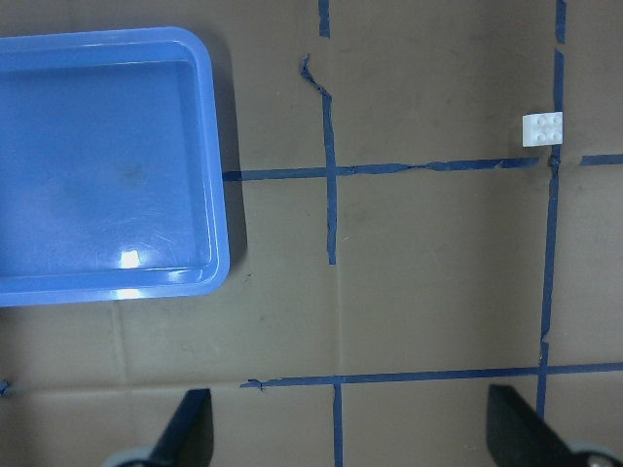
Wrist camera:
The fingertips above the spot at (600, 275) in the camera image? no
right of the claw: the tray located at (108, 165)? no
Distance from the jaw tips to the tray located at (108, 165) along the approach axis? ~0.330 metres
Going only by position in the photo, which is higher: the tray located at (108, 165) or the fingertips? the tray located at (108, 165)
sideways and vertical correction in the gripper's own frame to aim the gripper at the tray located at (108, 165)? left: 0.230 metres, then up: 0.093 metres
